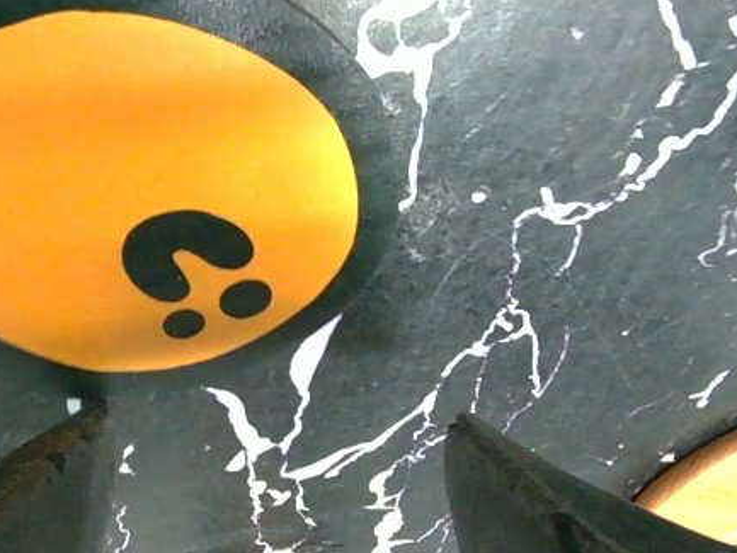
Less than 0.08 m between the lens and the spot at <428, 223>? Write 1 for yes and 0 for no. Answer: 0
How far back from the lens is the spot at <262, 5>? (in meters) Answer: The spot at <262, 5> sits about 0.102 m away.
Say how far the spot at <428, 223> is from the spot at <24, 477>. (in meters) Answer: Around 0.082 m.
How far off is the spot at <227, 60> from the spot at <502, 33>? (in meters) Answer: Straight line: 0.044 m.
